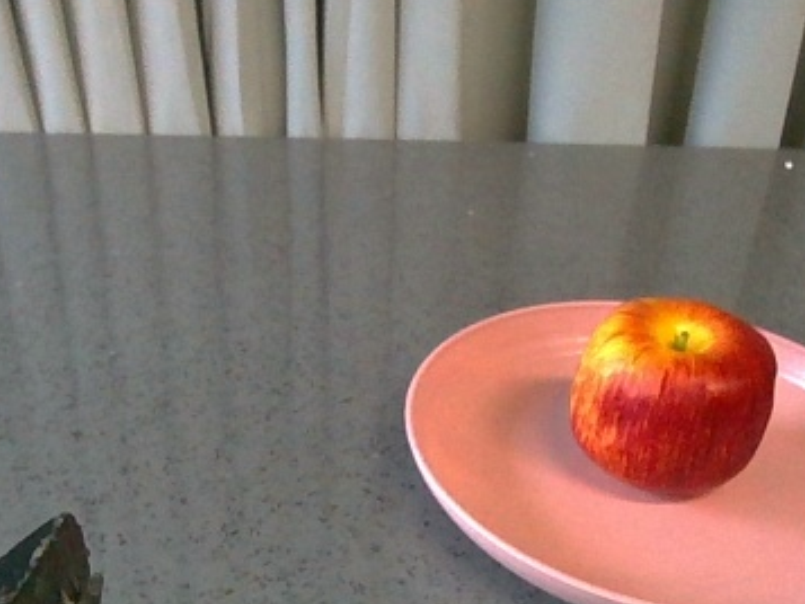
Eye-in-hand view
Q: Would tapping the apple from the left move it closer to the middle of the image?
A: No
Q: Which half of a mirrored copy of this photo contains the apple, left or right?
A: Left
